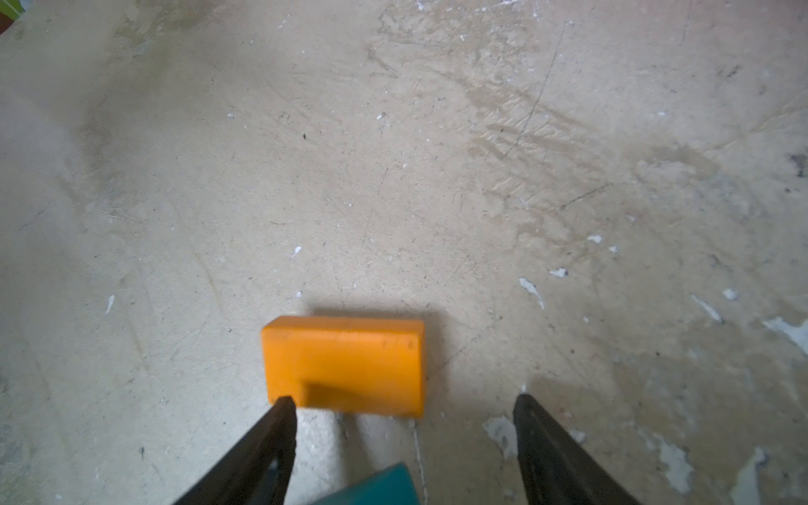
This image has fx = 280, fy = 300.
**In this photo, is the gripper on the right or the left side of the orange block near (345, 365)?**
Right.

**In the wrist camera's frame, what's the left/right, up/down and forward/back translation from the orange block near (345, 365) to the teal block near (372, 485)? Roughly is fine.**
Right by 1 cm, down by 4 cm, back by 0 cm.

